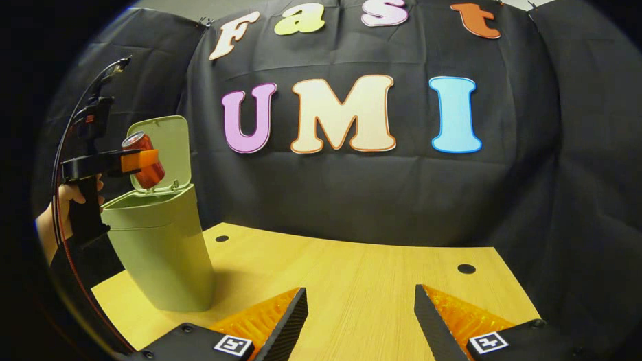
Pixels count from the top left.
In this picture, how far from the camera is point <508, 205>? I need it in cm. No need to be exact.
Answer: ~54 centimetres
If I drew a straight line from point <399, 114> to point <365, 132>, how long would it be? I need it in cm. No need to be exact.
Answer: ~12 centimetres
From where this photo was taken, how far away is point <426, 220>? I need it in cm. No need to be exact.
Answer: ~64 centimetres
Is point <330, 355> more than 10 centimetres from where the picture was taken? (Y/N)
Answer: Y
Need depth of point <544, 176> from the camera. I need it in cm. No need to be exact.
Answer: ~48 centimetres
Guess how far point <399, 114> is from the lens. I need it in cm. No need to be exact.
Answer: ~64 centimetres
